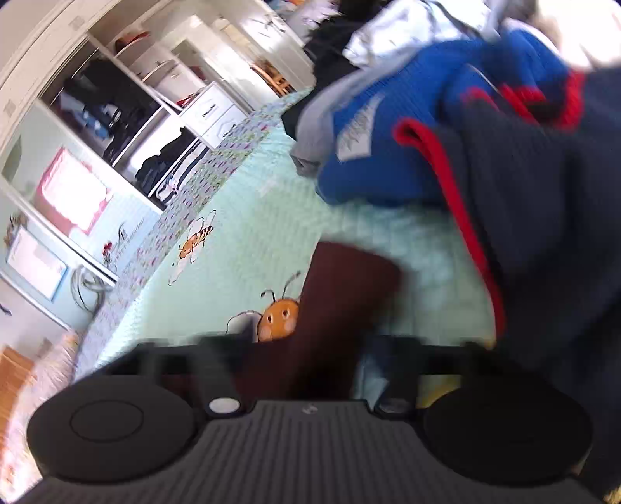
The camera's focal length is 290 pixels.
- How far is point (442, 253) from where the picture was taken? A rough figure will do. Reply in plain English.
- Relative to the camera, point (442, 253) sits at a depth of 7 inches.
- Can you tell me which is farther away, point (158, 321) or point (154, 128)? Reply in plain English.
- In this photo, of point (158, 321) and point (154, 128), the more distant one is point (154, 128).
- how much deeper in the frame is point (93, 294) than point (230, 252)
A rough figure will do. Reply in plain English.
- Depth-wise, point (93, 294) exceeds point (230, 252) by 61 inches.
- Quick one: depth of point (163, 323)? A rough figure will do. Reply in plain English.
- The camera is separated from point (163, 323) by 17 inches.
- Find the depth of point (256, 25). A rough figure will do. Reply in plain English.
- The scene depth at point (256, 25) is 80 inches.
- How far is it from point (154, 128) over to point (442, 253)? A rough figure will do. Reply in plain English.
- From point (154, 128) to point (442, 253) it is 99 inches.
- How far is it from point (230, 252) over to point (158, 321)? A rough figure will do. Reply in plain English.
- The actual distance between point (230, 252) and point (158, 321) is close to 8 inches.
